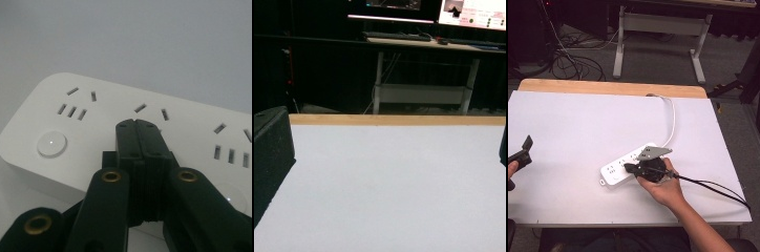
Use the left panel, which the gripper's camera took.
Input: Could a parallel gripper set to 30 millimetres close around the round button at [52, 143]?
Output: yes
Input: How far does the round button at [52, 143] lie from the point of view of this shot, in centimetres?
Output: ~12 centimetres
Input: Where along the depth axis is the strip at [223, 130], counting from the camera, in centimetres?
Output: ~12 centimetres
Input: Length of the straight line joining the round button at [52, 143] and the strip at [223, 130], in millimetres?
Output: ~90 millimetres
